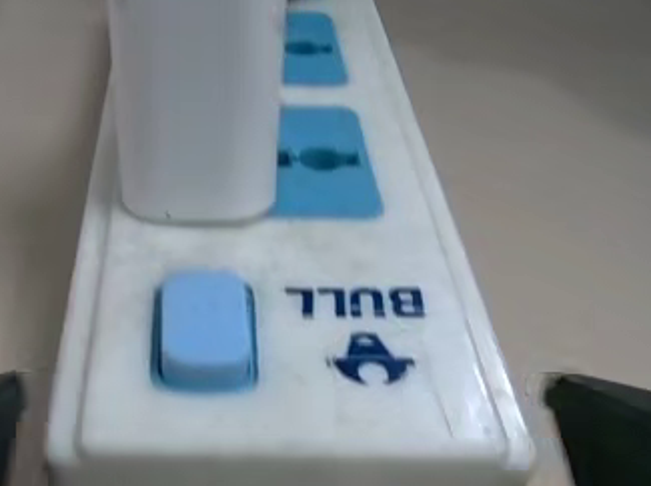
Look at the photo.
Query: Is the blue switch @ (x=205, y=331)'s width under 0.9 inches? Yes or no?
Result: Yes.
